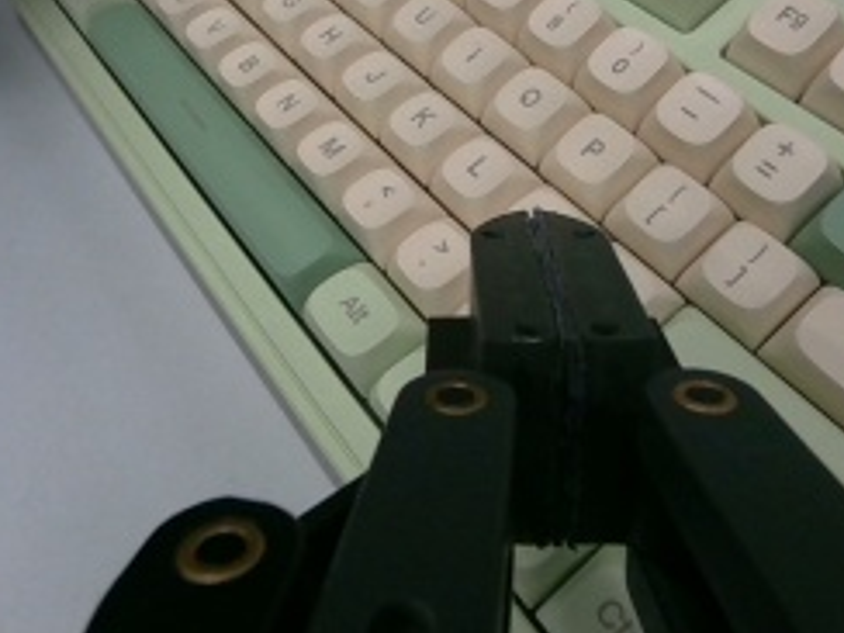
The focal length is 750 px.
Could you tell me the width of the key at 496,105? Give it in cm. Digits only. 1.7
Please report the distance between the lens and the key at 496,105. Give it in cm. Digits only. 16.1
